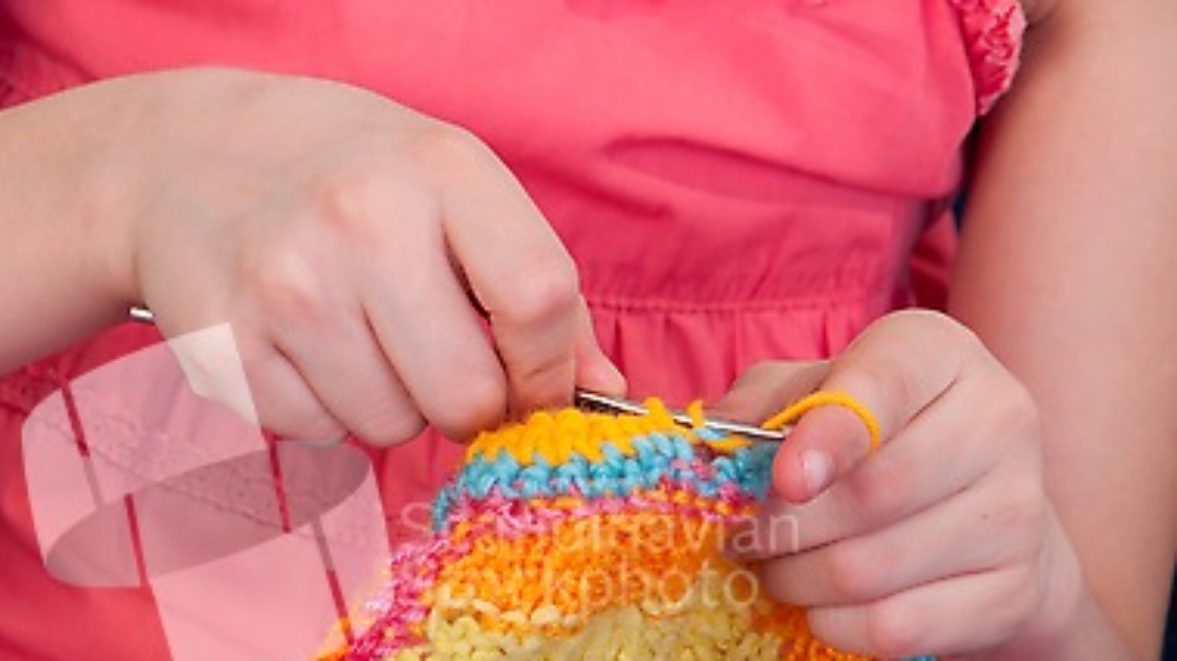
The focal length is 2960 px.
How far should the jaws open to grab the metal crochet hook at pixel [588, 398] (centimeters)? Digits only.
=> 0.4
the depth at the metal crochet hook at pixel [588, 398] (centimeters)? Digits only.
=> 57.9
